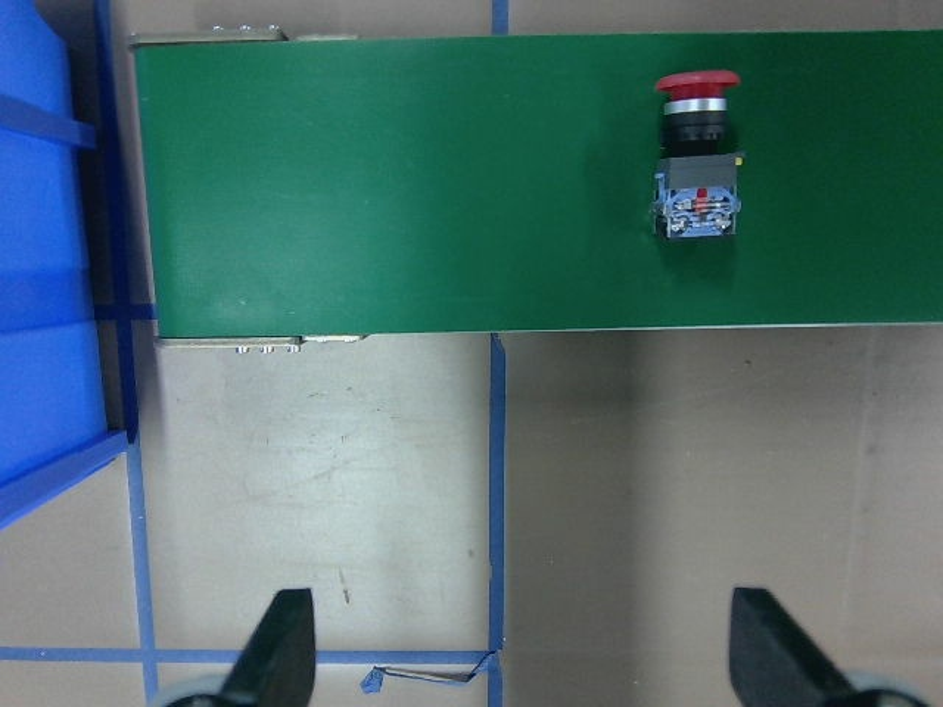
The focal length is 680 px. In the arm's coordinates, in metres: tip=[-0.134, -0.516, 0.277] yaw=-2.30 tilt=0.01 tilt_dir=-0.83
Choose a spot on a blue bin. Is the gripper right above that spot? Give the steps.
Blue bin: pixel (56, 438)
Going straight down, the gripper lands at: (497, 401)
Error right in the image ≈ -0.252 m
Error up in the image ≈ -0.006 m
Image right, in the arm's axes = (cos(yaw), sin(yaw)) = (cos(-2.30), sin(-2.30)) = (-0.666, -0.746)
Image up, in the arm's axes = (-sin(yaw), cos(yaw)) = (0.746, -0.666)
Move = error right · image right + error up · image up = -0.252 · (-0.666, -0.746) + (-0.006) · (0.746, -0.666) = (0.163, 0.192) m
Goal = tip + move = (-0.134, -0.516) + (0.163, 0.192) = (0.029, -0.324) m
Distance to move = √(0.163² + 0.192²) = 0.252 m
Lined up (within 0.02 m)? 0.252 ≥ 0.02, so no
